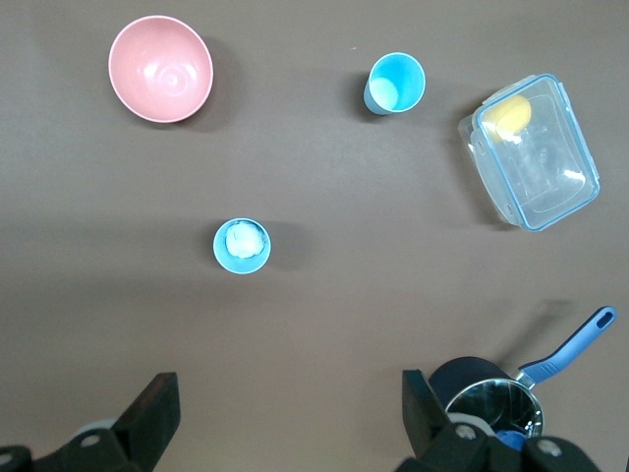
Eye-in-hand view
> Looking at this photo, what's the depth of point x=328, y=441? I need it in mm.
approximately 661 millimetres
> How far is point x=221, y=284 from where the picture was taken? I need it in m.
approximately 0.602 metres
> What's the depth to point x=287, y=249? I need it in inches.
approximately 23.7 inches
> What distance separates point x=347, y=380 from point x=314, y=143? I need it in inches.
approximately 15.6 inches
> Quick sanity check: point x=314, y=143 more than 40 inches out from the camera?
nope
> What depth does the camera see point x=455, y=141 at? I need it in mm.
approximately 600 millimetres
